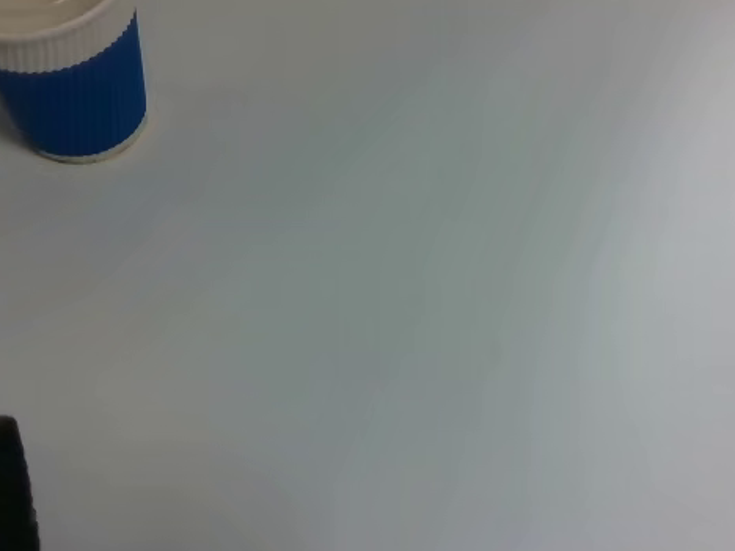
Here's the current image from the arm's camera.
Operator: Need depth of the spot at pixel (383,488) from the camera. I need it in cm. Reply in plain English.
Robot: From where the picture was taken, the spot at pixel (383,488) is about 35.0 cm away.
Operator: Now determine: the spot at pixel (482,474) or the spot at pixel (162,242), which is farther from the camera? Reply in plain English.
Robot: Of the spot at pixel (482,474) and the spot at pixel (162,242), the camera is farther from the spot at pixel (162,242).
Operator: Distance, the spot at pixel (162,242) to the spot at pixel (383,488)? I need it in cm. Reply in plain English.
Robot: The spot at pixel (383,488) lies at a distance from the spot at pixel (162,242) of about 14.7 cm.
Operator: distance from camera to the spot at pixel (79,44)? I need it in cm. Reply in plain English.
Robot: From where the picture was taken, the spot at pixel (79,44) is about 37.8 cm away.
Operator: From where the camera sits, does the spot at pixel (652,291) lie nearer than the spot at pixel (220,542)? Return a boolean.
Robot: false
